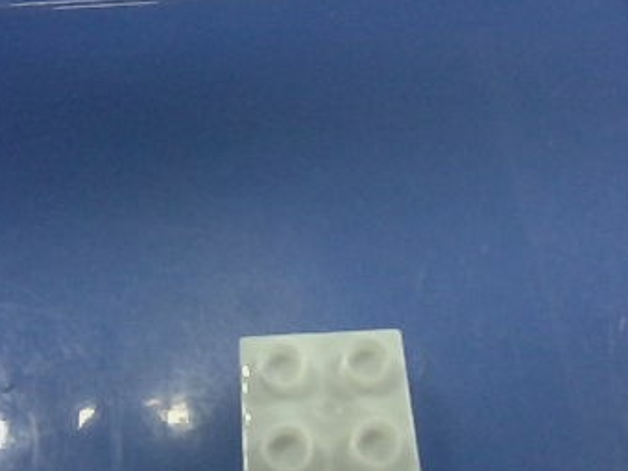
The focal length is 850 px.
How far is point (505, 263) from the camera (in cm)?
19.9
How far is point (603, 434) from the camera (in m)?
0.178
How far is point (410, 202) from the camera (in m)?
0.208
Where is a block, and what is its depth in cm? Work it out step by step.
Location: (326, 398)
Endpoints: (243, 421), (410, 408)
Apparent span = √((410 − 243)² + (421 − 408)²) = 168 px
Real span ≈ 3.1 cm
Depth = focal length × real span ÷ apparent span = 850 × 3.1 ÷ 168 = 15.7 cm
